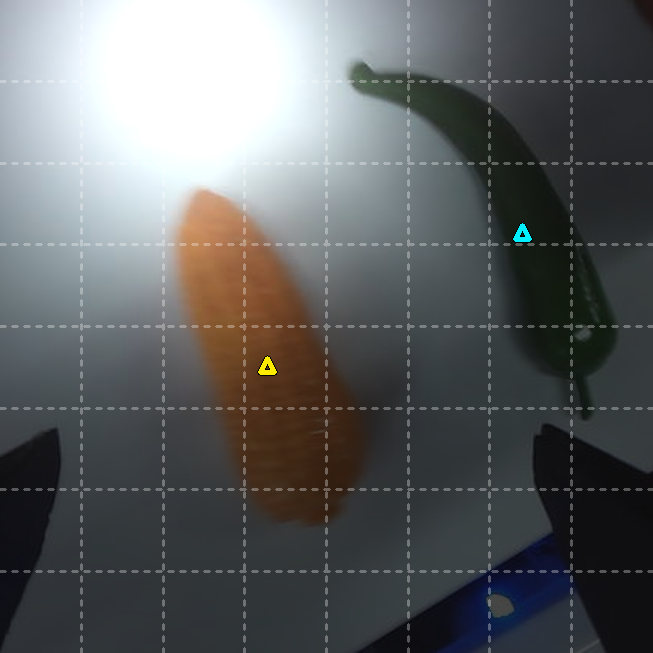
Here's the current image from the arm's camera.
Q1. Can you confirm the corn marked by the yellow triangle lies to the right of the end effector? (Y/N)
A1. N.

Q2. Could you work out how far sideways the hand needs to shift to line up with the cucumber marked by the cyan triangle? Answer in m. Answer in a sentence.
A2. The lateral move that lines the hand up with the cucumber marked by the cyan triangle is 0.087 meters to the right.

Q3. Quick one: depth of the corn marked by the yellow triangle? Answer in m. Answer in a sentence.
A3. From the lens, the corn marked by the yellow triangle is about 0.256 meters away.

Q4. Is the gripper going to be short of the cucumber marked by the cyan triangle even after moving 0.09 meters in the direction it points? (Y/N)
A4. Y.

